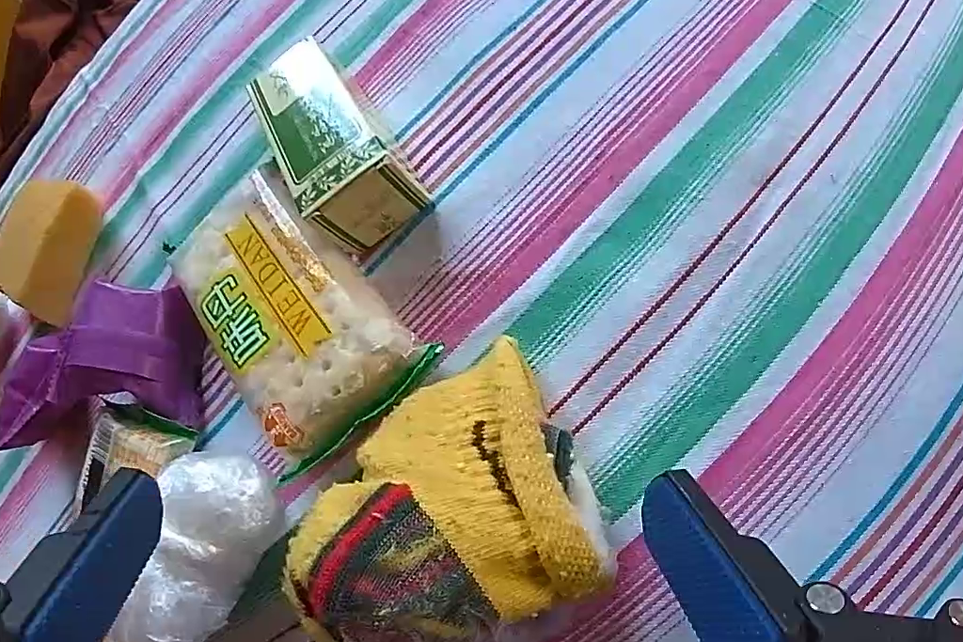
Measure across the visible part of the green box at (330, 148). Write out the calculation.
True size ≈ 3.4 cm
Edge pixels: (285, 181), (376, 115)
Size in pixels = sqrt((376 - 285)^2 + (181 - 115)^2) = 112 px
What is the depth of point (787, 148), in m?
0.131
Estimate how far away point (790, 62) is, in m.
0.136
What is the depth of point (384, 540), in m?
0.099
